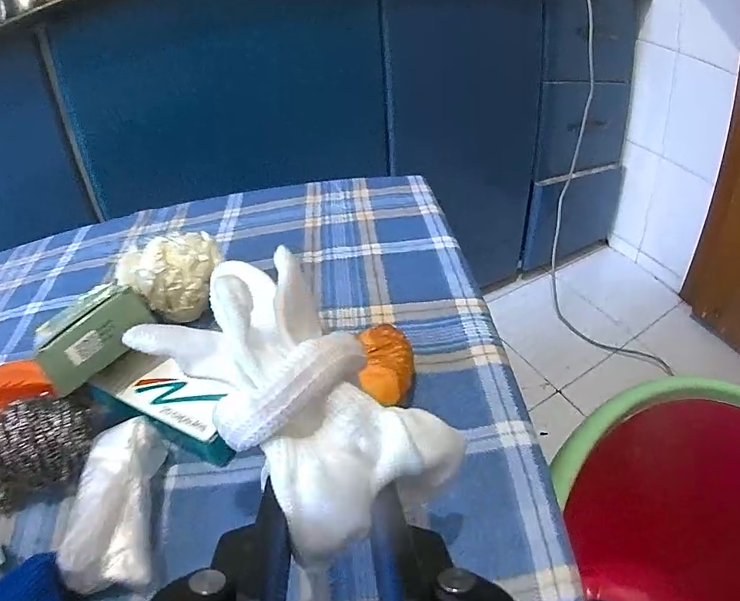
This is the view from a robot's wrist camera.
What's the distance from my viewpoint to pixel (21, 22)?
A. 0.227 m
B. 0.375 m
B.
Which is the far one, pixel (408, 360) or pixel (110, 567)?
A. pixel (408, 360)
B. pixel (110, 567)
A.
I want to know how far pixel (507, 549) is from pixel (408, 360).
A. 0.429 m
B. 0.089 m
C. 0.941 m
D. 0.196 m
B.
